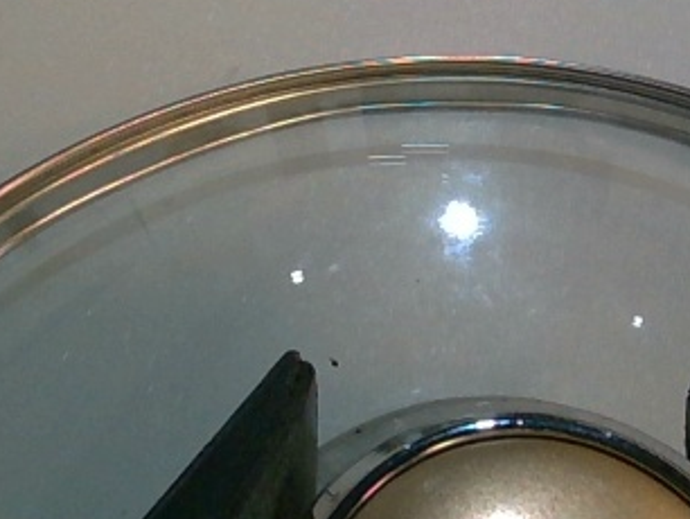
- The surface at (609, 425) from the surface at (445, 80), distance? (in m) Format: JSON
- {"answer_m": 0.115}
- Tell me how far into the scene the surface at (409, 418) sits, measured from the camera. (in m) Format: JSON
- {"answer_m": 0.086}
- If I'm looking through this camera, how far away is the surface at (440, 10)? (in m) Format: JSON
- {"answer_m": 0.213}
- Distance of the surface at (533, 506) from camera < 0.05 m? Format: JSON
- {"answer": false}
